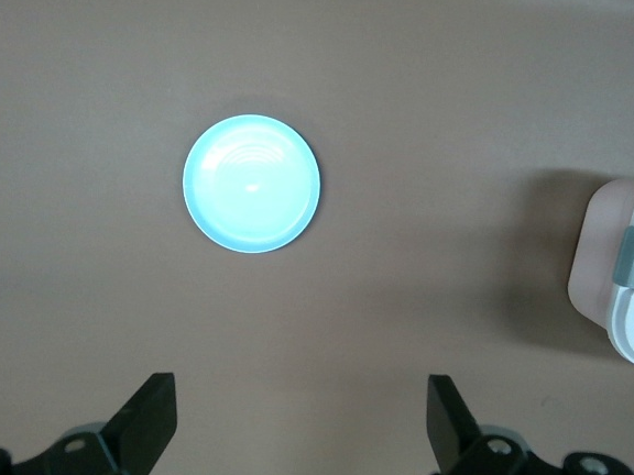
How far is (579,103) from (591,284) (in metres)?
0.245

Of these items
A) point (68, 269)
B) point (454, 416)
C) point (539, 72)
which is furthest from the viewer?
point (68, 269)

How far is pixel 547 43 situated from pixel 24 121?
719 mm

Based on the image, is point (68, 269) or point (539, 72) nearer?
point (539, 72)

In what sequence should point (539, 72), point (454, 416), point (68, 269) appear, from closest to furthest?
1. point (454, 416)
2. point (539, 72)
3. point (68, 269)

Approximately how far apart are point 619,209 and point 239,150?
47.7 cm

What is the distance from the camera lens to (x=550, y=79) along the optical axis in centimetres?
56.4

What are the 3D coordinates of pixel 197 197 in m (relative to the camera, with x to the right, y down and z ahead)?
(-0.163, -0.055, 0.588)

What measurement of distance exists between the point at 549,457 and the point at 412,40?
64.2 cm

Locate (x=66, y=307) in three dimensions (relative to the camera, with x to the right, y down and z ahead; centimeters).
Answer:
(-36.4, 10.2, 62.5)

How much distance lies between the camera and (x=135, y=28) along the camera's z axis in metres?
0.573

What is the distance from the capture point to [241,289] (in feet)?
2.011

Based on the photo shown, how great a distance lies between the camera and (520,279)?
1.964 ft

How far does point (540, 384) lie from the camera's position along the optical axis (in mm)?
616

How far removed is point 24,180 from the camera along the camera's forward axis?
0.604m

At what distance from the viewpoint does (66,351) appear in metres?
0.633

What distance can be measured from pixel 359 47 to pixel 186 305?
43.1 centimetres

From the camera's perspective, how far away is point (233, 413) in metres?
0.637

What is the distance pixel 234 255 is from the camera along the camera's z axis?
0.607m

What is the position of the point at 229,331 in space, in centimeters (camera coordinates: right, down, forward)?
(-12.7, 13.6, 62.1)

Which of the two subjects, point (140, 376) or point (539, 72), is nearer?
point (539, 72)

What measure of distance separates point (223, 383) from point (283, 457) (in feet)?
0.484
